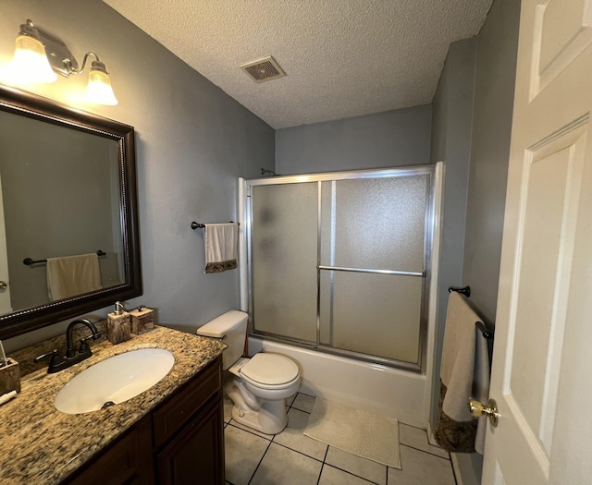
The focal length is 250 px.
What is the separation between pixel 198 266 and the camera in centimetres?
178

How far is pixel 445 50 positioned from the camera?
4.81 feet

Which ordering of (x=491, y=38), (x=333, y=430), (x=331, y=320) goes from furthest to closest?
(x=331, y=320), (x=333, y=430), (x=491, y=38)

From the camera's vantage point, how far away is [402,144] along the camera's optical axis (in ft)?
7.51

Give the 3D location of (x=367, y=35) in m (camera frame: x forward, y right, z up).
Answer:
(1.35, 0.40, 1.14)

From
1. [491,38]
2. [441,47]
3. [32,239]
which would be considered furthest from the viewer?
[441,47]

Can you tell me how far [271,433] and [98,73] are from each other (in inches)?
88.5

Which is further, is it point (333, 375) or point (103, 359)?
point (333, 375)

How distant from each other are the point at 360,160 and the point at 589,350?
2.31 metres

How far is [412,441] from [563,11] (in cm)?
217

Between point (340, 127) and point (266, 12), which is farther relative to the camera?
point (340, 127)

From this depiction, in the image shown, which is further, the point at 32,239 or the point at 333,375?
the point at 333,375

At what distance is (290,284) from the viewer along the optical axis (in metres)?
2.23

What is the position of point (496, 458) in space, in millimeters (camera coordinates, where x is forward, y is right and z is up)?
(670, 546, -590)

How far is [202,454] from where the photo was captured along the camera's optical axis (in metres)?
1.07

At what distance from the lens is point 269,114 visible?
2332 mm

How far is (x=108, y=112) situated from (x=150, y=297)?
3.25 feet

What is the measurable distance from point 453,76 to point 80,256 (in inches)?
86.3

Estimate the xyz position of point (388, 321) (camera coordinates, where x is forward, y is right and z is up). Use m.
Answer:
(1.93, 0.72, -0.62)

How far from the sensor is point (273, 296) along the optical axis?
2293 mm

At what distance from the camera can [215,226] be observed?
6.07 ft

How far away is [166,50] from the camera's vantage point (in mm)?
1484

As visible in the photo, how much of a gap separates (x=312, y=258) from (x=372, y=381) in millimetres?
1068
